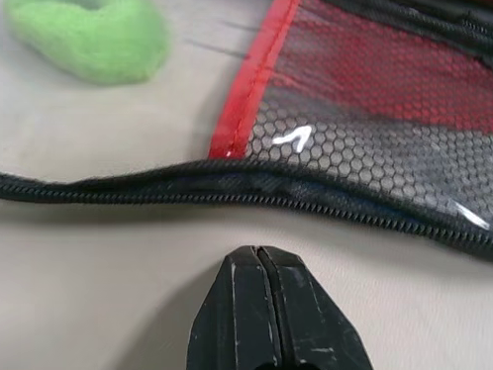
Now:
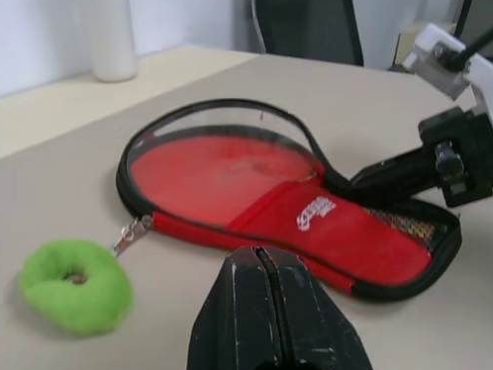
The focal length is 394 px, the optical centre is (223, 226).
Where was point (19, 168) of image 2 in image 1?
out of view
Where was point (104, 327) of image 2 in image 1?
[135, 70]
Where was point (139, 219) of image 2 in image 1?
out of view
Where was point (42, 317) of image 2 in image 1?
[41, 54]
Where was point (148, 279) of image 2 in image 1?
[189, 24]
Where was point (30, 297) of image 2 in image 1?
[20, 21]
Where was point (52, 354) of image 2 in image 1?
[64, 98]
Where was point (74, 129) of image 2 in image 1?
out of view
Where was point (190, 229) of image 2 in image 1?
out of view
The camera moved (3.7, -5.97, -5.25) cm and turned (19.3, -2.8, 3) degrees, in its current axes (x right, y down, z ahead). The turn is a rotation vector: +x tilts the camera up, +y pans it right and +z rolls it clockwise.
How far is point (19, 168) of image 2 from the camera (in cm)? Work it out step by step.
Same point in image 1: out of view, so can't triangulate
Estimated depth ≈ 37.1 cm
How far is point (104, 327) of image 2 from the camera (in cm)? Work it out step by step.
Same point in image 1: (135, 70)
Lens distortion: small
Without the rotation = (135, 70) rotated by (-19.3, 2.8, -3) degrees = (156, 215)
Shift in y = 215 - 327 = -112 px
Pixels from centre = 215 - 226 = -11 px
Depth = (focal length × move down - pixels from centre × move ahead) / shift = (394 × (-5.97) - (-11) × (-5.25)) / (-112) = (-2352.18 - 57.75) / (-112) = -2409.93 / (-112) = 21.5 cm
